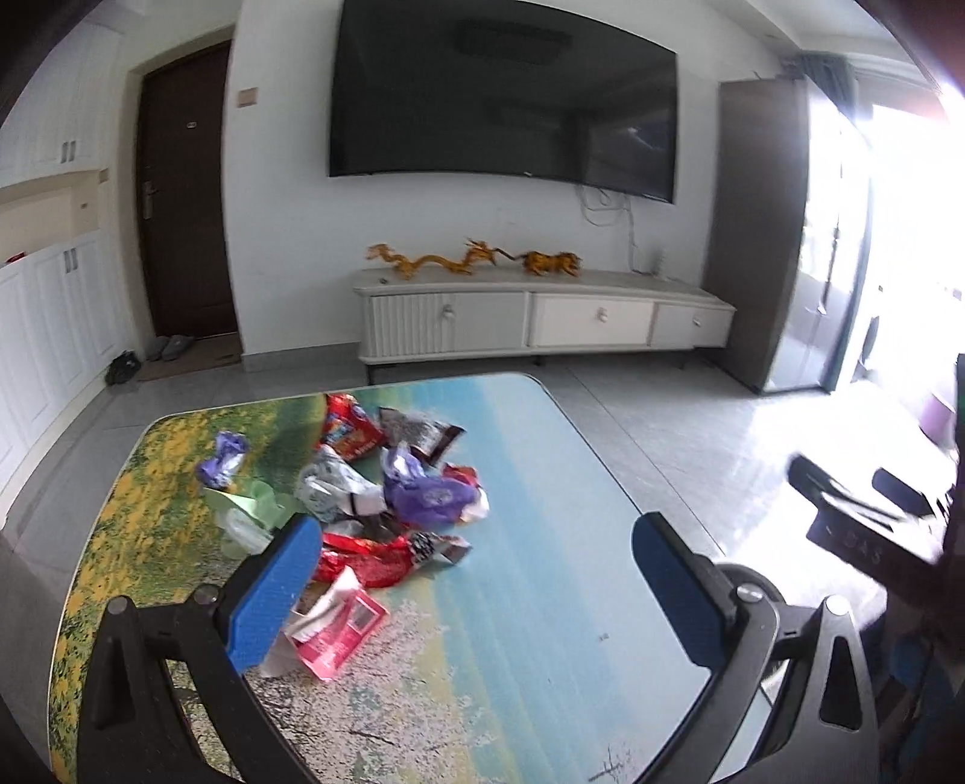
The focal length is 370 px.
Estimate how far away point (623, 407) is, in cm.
139.1
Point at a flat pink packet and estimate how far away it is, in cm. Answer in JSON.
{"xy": [341, 634], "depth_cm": 19.2}
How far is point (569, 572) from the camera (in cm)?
26.5
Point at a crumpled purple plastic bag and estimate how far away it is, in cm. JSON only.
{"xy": [431, 498], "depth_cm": 27.3}
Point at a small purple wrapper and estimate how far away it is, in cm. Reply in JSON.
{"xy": [221, 462], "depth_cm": 30.8}
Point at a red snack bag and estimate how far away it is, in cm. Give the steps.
Location: (350, 429)
Edges: (325, 408), (365, 454)
Size in the image = √((365 − 325)² + (454 − 408)²) = 61 px
Actual size ≈ 6.2 cm
Depth = focal length × actual size ÷ size in the image = 370 × 6.2 ÷ 61 = 37.6 cm
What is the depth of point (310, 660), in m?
0.168
